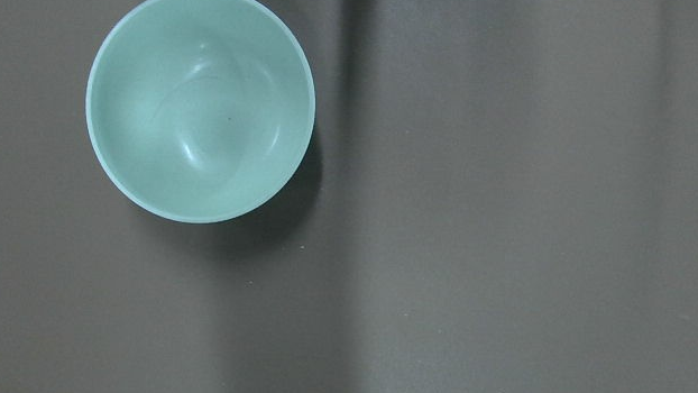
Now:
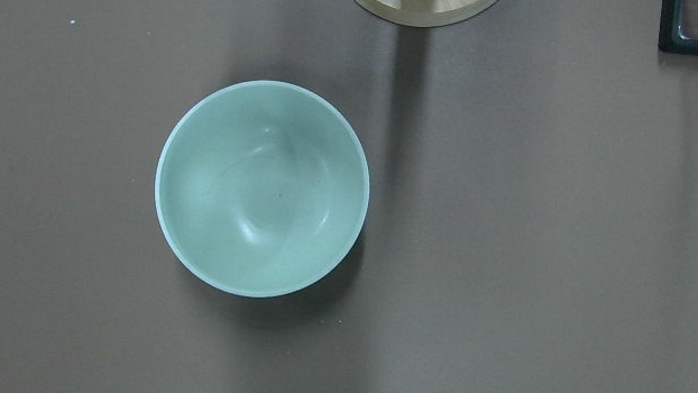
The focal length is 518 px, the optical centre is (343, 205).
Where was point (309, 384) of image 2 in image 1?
[275, 312]
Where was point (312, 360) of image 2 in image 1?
[276, 288]
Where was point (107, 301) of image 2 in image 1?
[59, 242]
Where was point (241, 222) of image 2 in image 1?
[190, 150]
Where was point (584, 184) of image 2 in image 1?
[553, 83]
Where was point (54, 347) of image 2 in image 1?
[11, 293]
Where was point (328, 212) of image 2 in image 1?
[280, 132]
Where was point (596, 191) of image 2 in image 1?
[566, 90]
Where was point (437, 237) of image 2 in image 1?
[398, 151]
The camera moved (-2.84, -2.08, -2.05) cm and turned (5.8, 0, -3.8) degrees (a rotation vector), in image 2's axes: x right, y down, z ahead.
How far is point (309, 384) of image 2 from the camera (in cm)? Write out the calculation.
Same point in image 1: (275, 312)
Lens distortion: small
Without the rotation = (275, 312) rotated by (-5.8, 0, 3.8) degrees = (264, 363)
Parallax in x = 264 - 309 = -45 px
Pixels from centre = 264 - 343 = -79 px
Depth = (focal length * move right - pixels from centre * move ahead) / parallax = (518 * (-2.84) - (-79) * (-2.05)) / (-45) = (-1471.12 - 161.95) / (-45) = -1633.07 / (-45) = 36.3 cm
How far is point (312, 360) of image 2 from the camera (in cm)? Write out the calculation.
Same point in image 1: (276, 288)
Lens distortion: small
Without the rotation = (276, 288) rotated by (-5.8, 0, 3.8) degrees = (267, 338)
Parallax in x = 267 - 312 = -45 px
Pixels from centre = 267 - 343 = -76 px
Depth = (focal length * move right - pixels from centre * move ahead) / parallax = (518 * (-2.84) - (-76) * (-2.05)) / (-45) = (-1471.12 - 155.8) / (-45) = -1626.92 / (-45) = 36.2 cm
